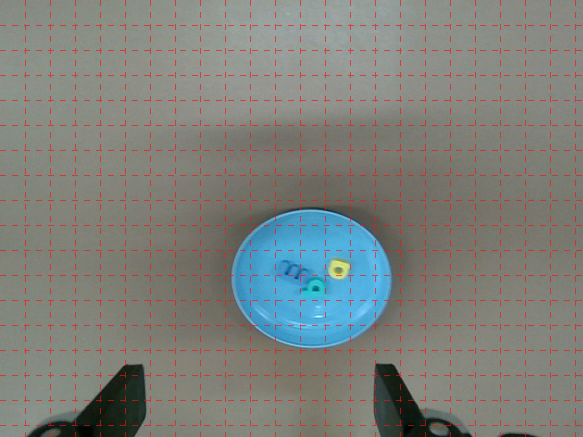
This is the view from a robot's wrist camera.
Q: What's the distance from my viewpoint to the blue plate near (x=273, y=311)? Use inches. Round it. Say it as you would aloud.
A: twenty-one inches
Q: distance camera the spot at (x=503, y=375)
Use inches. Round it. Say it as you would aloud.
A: twenty-two inches
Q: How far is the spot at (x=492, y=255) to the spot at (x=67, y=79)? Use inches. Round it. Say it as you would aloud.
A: twenty-two inches
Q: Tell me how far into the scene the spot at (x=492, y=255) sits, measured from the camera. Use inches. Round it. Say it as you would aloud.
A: nineteen inches
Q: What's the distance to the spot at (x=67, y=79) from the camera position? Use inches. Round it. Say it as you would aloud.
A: seventeen inches
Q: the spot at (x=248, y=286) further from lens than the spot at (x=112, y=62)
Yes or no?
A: yes
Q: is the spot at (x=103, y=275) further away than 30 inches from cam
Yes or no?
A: no
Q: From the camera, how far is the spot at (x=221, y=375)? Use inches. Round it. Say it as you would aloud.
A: twenty-three inches
